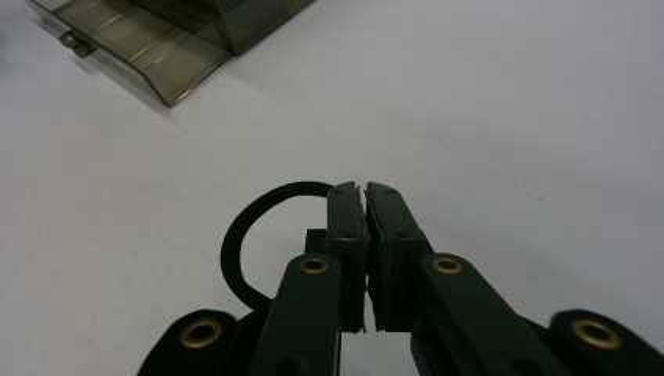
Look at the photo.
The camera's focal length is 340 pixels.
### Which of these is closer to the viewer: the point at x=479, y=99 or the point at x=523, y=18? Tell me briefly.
The point at x=479, y=99, by the look of it.

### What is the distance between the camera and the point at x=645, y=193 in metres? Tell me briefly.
Looks like 0.165 meters.

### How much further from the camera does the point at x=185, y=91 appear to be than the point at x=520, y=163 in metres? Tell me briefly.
Around 0.063 meters, I think.

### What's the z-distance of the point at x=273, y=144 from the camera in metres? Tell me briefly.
The depth is 0.209 meters.

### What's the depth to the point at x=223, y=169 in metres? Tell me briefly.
0.202 meters.

